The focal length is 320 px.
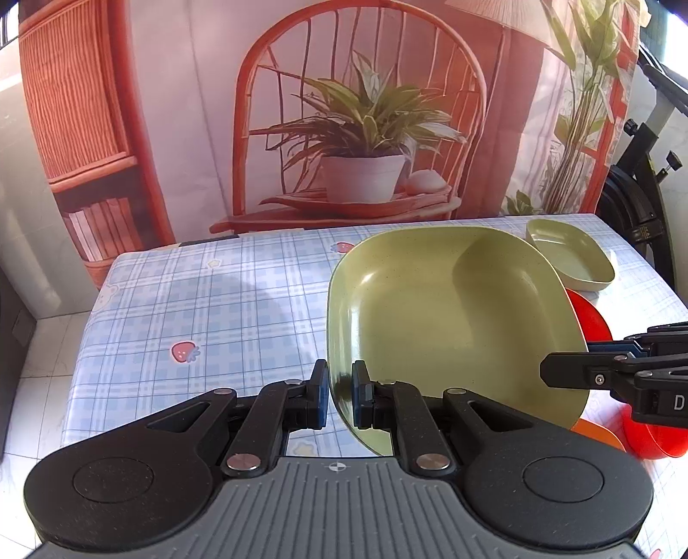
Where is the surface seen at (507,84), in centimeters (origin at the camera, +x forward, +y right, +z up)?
(39.6, 28.2, 33.9)

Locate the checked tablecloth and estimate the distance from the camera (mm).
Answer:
(194, 301), 317 mm

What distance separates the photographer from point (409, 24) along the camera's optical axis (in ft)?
1.02

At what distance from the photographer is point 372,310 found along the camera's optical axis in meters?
0.20

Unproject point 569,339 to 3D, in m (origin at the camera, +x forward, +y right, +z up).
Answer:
(0.149, 0.136, -0.030)

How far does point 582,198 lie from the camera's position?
599mm

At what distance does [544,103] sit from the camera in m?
0.43

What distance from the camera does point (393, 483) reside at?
53 mm

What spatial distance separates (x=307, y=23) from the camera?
292 millimetres

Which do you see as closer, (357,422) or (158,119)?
(357,422)

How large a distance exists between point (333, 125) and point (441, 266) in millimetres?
302

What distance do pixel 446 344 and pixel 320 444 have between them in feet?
0.39

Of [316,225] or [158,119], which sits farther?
[316,225]

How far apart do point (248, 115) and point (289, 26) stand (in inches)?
5.23

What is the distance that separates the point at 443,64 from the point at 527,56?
0.17m

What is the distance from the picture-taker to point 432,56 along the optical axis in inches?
13.85

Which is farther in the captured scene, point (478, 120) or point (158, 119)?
point (478, 120)

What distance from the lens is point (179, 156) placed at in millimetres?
377

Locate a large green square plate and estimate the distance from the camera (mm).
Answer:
[452,318], 192 mm
